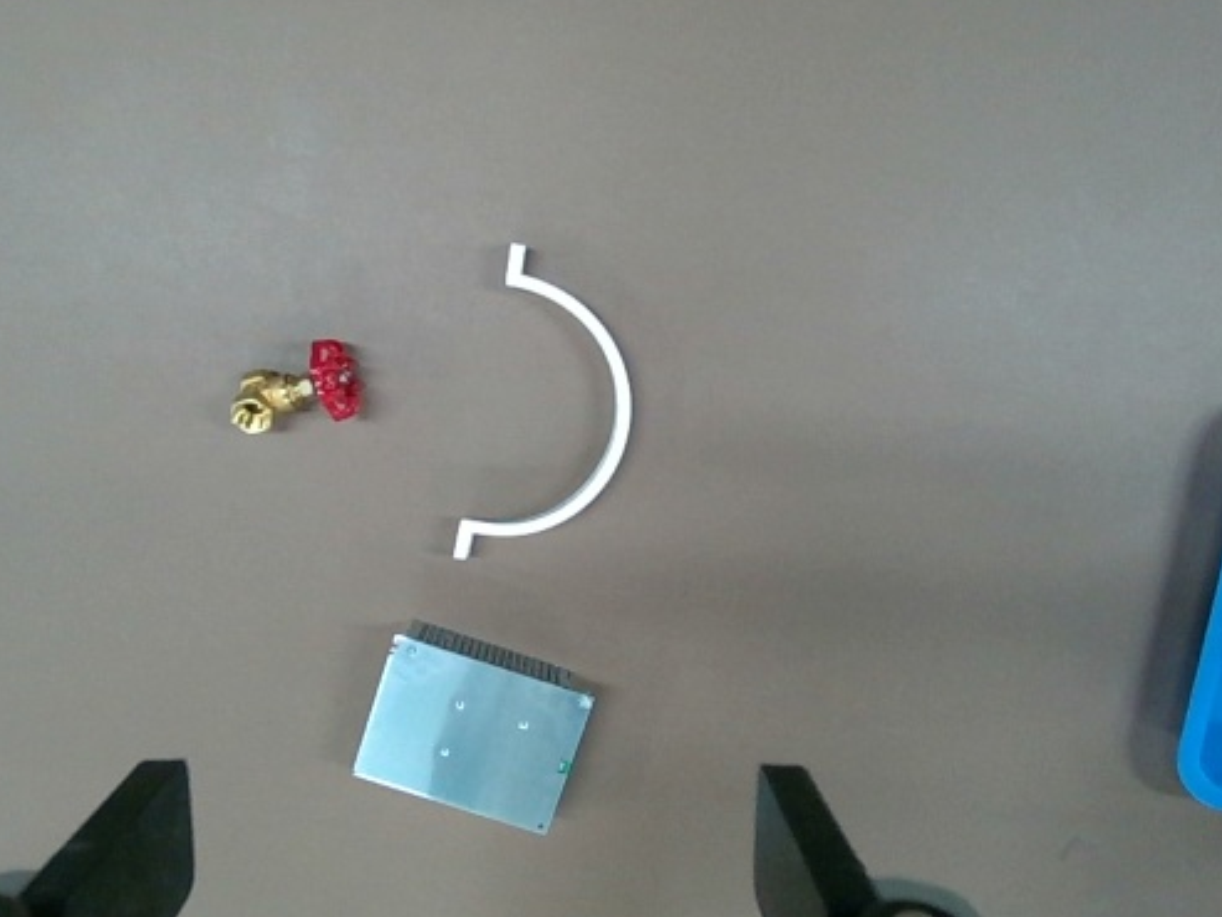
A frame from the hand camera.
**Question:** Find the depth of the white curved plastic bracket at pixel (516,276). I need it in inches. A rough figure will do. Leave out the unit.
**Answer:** 23

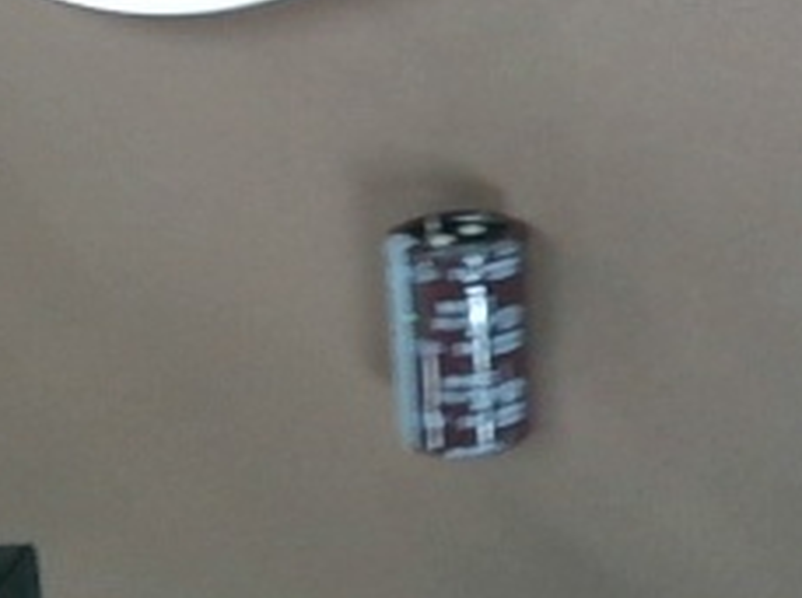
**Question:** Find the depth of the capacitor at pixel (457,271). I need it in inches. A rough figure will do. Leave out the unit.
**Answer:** 11

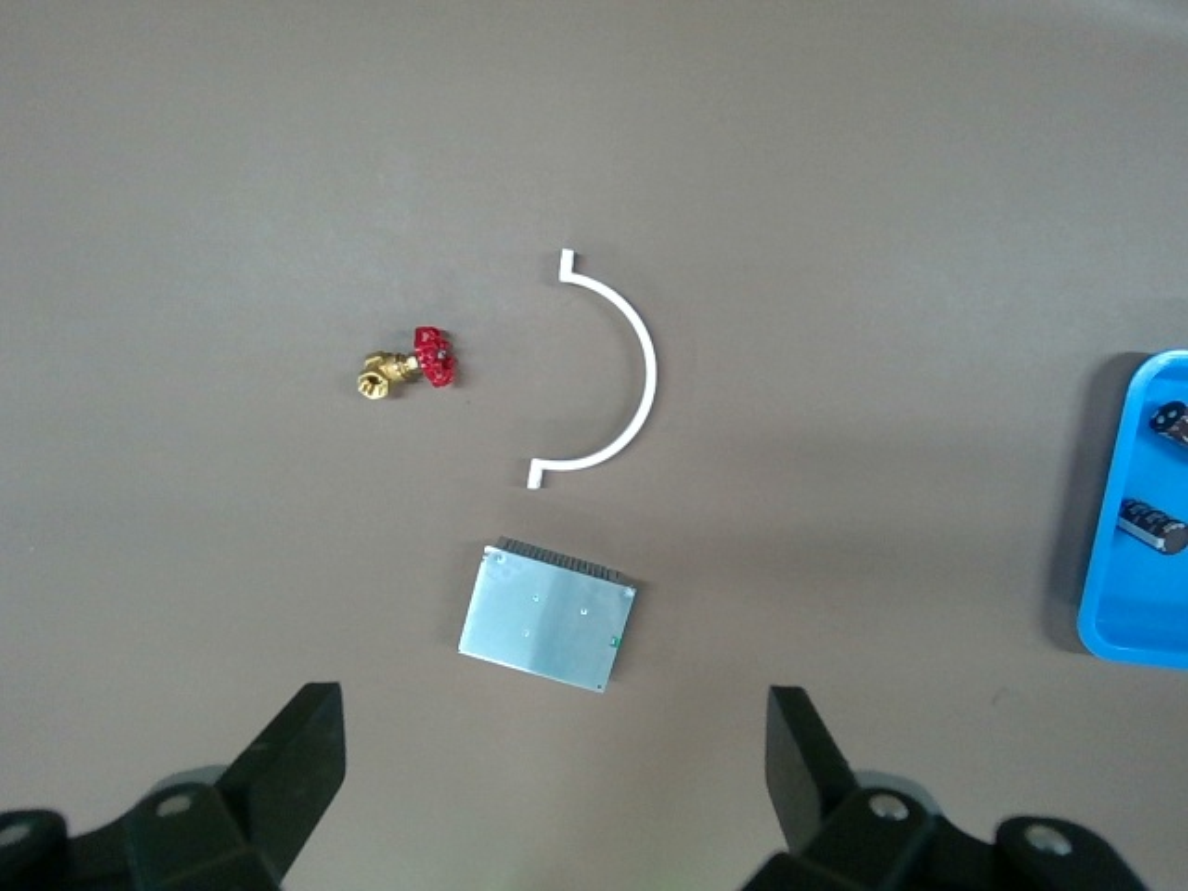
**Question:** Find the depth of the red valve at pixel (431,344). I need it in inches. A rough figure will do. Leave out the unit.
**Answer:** 22

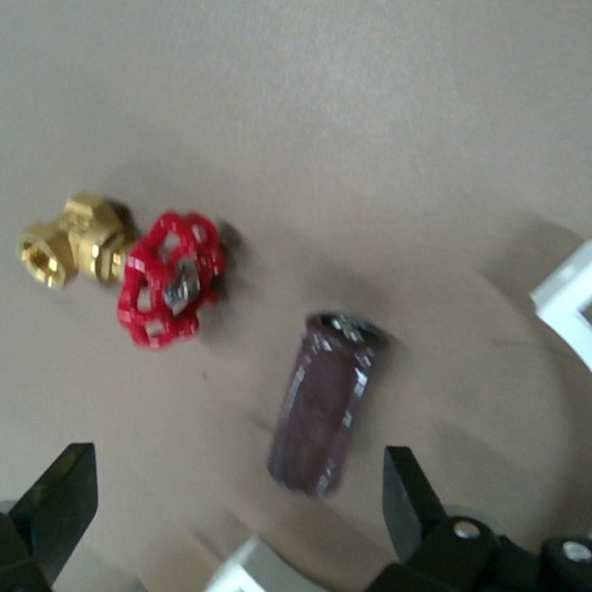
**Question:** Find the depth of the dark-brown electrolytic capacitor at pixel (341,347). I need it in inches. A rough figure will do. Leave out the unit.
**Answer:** 7

